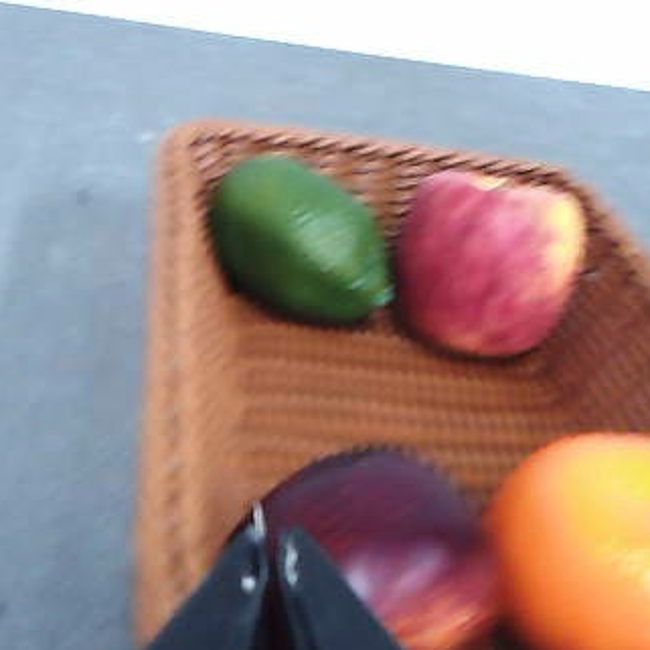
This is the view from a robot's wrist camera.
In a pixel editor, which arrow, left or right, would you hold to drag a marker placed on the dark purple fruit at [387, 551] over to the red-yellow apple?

Right

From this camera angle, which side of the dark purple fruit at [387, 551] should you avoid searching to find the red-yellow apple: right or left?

Left

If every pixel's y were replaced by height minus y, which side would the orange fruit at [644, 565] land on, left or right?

Right

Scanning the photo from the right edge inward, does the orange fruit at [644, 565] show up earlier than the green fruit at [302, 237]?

Yes

